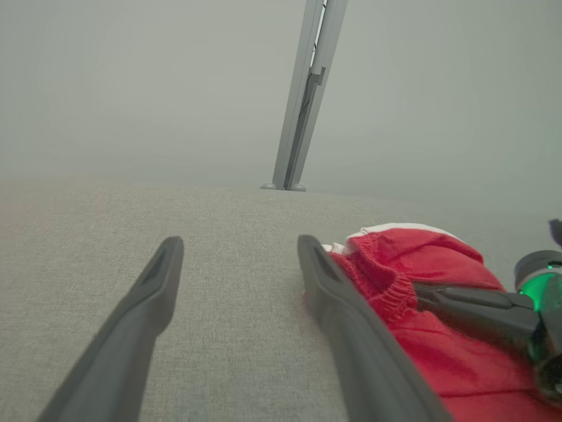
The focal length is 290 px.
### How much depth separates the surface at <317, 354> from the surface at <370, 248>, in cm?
4.0 cm behind.

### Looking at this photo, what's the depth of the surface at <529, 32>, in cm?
I'd say 63.3 cm.

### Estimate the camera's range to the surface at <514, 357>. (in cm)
Approximately 18.5 cm.

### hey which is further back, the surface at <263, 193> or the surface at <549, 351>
The surface at <263, 193>.

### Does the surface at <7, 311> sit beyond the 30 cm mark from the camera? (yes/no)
no

